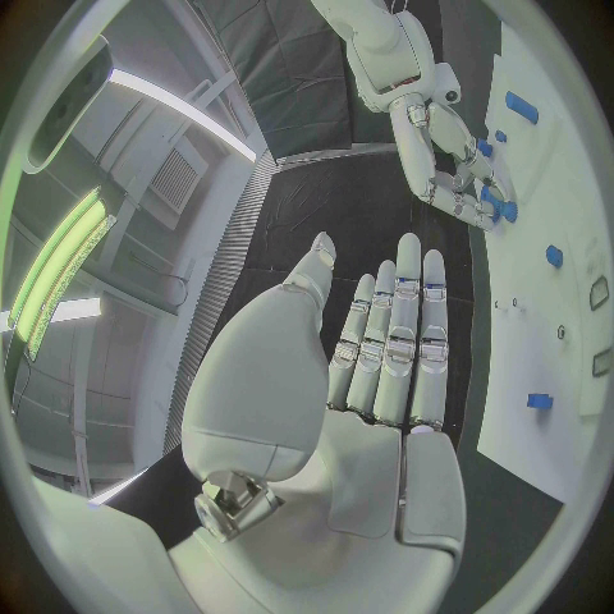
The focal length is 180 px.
Measured from the camera, point (204, 149) is 1505 mm away.
Measured from the camera, the farther of point (252, 178) and point (177, 407) is point (252, 178).
Point (314, 223) lies at roughly 964 mm from the camera.
Seen from the camera, point (259, 264) lies at a depth of 1087 mm.
From point (177, 407) to point (252, 178) it is 1823 mm.
Straight-line distance, point (259, 264) to point (267, 129): 830 mm.
The z-distance from the camera to point (157, 312) is 1310 mm.
